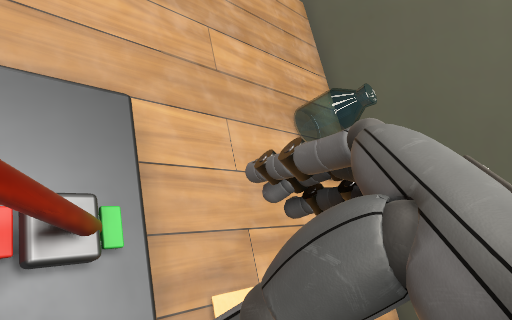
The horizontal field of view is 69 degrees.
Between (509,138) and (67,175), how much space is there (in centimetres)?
68.9

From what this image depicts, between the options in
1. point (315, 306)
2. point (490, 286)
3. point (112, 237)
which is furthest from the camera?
point (112, 237)

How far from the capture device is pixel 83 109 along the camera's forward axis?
385mm

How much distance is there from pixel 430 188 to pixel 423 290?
0.02 m

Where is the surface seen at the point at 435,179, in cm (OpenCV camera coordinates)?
(3.8, 0.4, 7.9)

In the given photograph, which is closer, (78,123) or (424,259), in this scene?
(424,259)

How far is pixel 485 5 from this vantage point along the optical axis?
2.285 feet

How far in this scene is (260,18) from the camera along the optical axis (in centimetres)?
80.3

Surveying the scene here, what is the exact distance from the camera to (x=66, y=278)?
0.32 metres

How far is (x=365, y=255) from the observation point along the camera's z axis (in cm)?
7.5

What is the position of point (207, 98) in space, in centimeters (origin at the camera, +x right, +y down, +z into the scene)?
(-7.6, -9.6, 58.8)

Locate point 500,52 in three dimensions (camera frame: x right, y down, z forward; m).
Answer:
(0.439, -0.193, 0.673)

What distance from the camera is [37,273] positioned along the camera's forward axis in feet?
0.99

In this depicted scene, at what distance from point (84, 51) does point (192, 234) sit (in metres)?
0.26

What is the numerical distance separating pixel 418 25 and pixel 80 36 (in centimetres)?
65.1

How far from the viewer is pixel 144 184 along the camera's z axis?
0.45 m

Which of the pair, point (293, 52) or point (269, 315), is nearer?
point (269, 315)

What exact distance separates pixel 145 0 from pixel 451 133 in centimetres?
59.4

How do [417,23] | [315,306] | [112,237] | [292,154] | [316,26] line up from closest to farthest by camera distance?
[315,306] < [292,154] < [112,237] < [417,23] < [316,26]

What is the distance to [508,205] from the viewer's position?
0.07 m

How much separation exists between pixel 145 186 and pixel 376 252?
407mm

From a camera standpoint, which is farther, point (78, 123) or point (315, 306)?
point (78, 123)

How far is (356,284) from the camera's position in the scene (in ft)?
0.25
